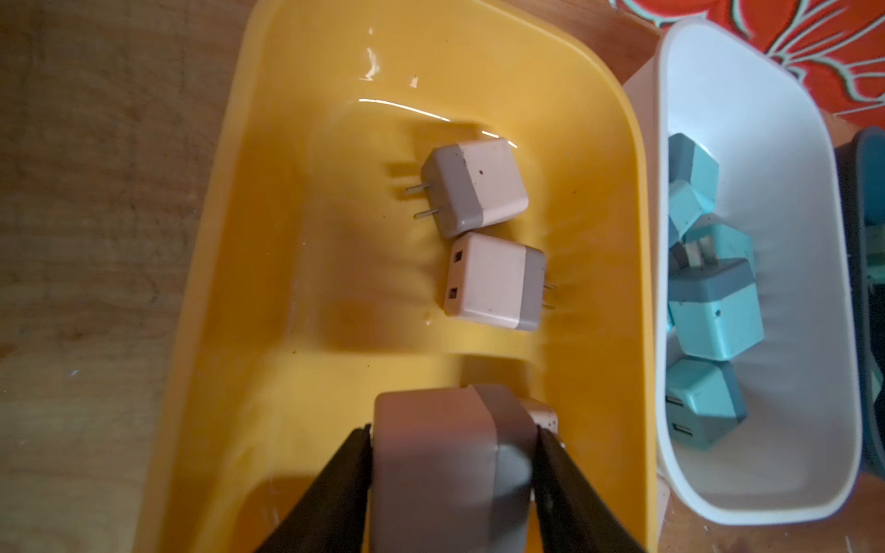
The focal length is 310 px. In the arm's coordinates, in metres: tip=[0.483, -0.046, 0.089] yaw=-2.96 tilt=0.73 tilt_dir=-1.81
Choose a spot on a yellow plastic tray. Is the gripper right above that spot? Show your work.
Yellow plastic tray: pixel (240, 286)
Spot straight below the gripper: (447, 442)
Offset right in the image ~ -0.064 m
Offset up in the image ~ 0.045 m
Image right, in the arm's axes = (cos(yaw), sin(yaw)) = (cos(-2.96), sin(-2.96)) = (-0.984, -0.181)
Image up, in the arm's axes = (-sin(yaw), cos(yaw)) = (0.181, -0.984)
Move = offset right * image right + offset up * image up = -0.064 * (-0.984, -0.181) + 0.045 * (0.181, -0.984) = (0.071, -0.033) m
New position = tip + move = (0.483, -0.046) + (0.071, -0.033) = (0.554, -0.079) m
Distance to move = sqrt(0.071**2 + (-0.033)**2) = 0.078 m
Lined up (within 0.02 m)? 0.078 >= 0.02, so no
